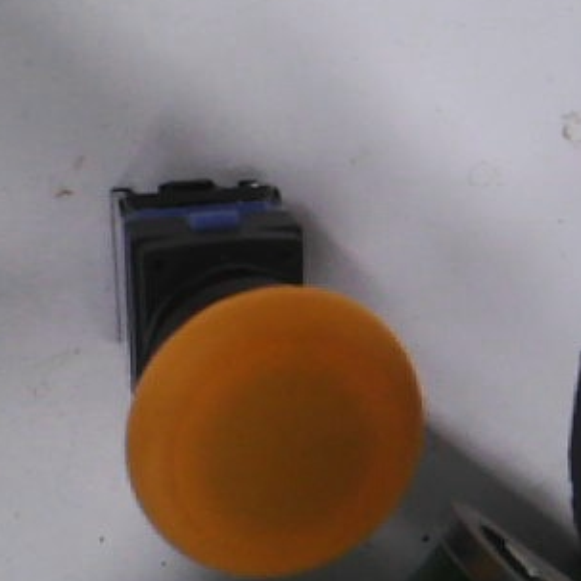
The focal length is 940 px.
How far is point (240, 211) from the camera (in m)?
0.16
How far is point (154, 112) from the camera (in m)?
0.18
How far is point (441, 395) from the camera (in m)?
0.21
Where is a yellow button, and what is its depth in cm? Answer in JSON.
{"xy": [277, 426], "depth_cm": 11.6}
